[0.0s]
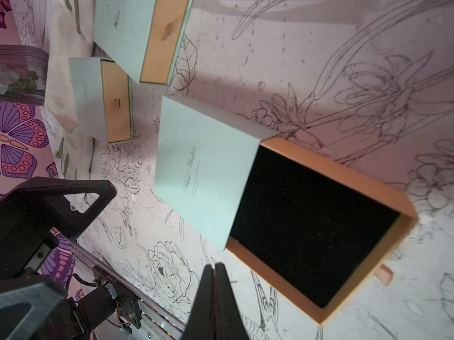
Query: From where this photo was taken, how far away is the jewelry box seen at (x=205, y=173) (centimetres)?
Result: Approximately 14.7 cm.
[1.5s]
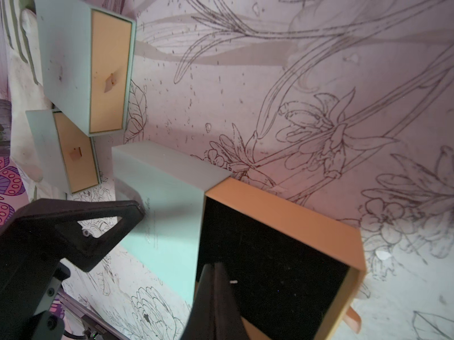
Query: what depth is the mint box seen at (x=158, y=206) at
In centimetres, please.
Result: Approximately 13.2 cm.
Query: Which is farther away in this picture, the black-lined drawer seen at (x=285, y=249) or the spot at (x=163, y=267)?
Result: The spot at (x=163, y=267).
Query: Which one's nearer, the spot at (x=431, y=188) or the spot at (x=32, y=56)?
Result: The spot at (x=431, y=188).
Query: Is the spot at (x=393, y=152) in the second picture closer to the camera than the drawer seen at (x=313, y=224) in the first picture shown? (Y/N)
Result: Y.
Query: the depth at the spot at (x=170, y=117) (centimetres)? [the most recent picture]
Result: Approximately 15.3 cm.
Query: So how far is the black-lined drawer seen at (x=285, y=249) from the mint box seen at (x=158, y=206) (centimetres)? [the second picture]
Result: Approximately 8.5 cm.
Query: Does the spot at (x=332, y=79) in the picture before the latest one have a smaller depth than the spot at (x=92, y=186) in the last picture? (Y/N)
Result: Y.
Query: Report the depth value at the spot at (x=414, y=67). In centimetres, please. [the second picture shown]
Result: Approximately 8.2 cm.
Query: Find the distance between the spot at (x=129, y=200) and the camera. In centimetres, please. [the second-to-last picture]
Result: Approximately 30.2 cm.
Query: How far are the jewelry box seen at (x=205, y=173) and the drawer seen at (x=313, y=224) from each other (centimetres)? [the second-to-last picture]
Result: Approximately 8.0 cm.
